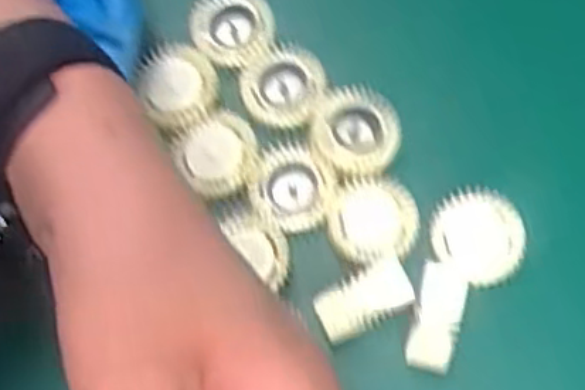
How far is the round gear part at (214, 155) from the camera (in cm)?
33.4
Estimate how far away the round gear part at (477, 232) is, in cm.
31.3
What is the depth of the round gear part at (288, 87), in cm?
34.3
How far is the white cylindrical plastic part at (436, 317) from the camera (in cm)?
29.8
